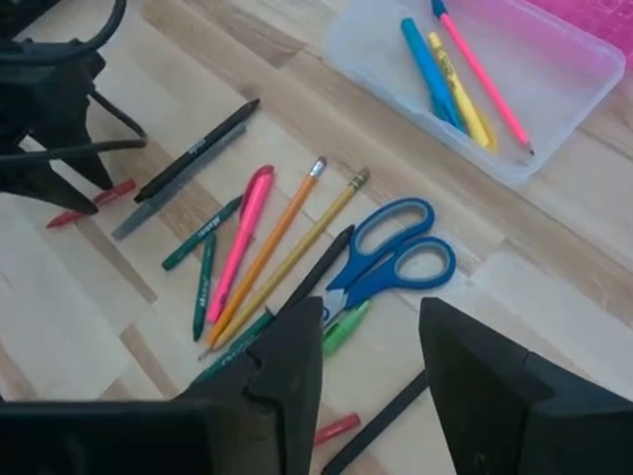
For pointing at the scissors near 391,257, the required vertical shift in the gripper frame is down.
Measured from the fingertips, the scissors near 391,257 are 21.8cm away.
